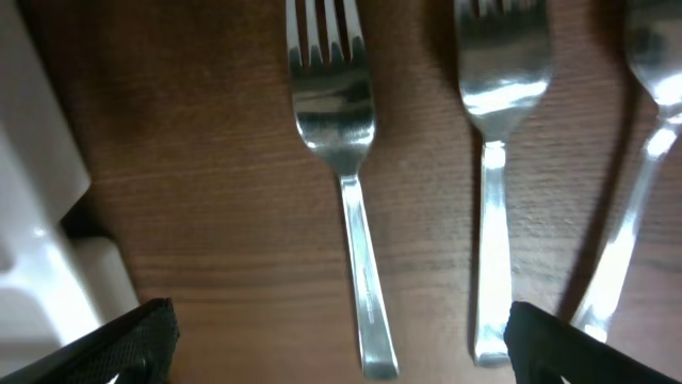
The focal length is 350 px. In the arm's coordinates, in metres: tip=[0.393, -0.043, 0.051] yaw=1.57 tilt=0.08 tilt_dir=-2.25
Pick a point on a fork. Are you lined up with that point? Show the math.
Fork: pixel (503, 33)
Spot straight below the gripper: (346, 225)
Error right in the picture ≈ 0.046 m
Error up in the picture ≈ 0.073 m
Picture right, in the arm's axes = (cos(yaw), sin(yaw)) = (cos(1.57), sin(1.57)) = (0.001, 1.000)
Picture up, in the arm's axes = (-sin(yaw), cos(yaw)) = (-1.000, 0.001)
Move = error right * picture right + error up * picture up = 0.046 * (0.001, 1.000) + 0.073 * (-1.000, 0.001) = (-0.073, 0.046) m
Target = tip + move = (0.393, -0.043) + (-0.073, 0.046) = (0.320, 0.003) m
Length of the move = sqrt((-0.073)^2 + 0.046^2) = 0.086 m
Lined up (within 0.02 m)? 0.086 >= 0.02, so no
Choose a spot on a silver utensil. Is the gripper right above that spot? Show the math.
Silver utensil: pixel (659, 43)
Spot straight below the gripper: (346, 225)
Error right in the picture ≈ 0.098 m
Error up in the picture ≈ 0.071 m
Picture right, in the arm's axes = (cos(yaw), sin(yaw)) = (cos(1.57), sin(1.57)) = (0.001, 1.000)
Picture up, in the arm's axes = (-sin(yaw), cos(yaw)) = (-1.000, 0.001)
Move = error right * picture right + error up * picture up = 0.098 * (0.001, 1.000) + 0.071 * (-1.000, 0.001) = (-0.071, 0.098) m
Target = tip + move = (0.393, -0.043) + (-0.071, 0.098) = (0.322, 0.055) m
Length of the move = sqrt((-0.071)^2 + 0.098^2) = 0.121 m
Lined up (within 0.02 m)? 0.121 >= 0.02, so no
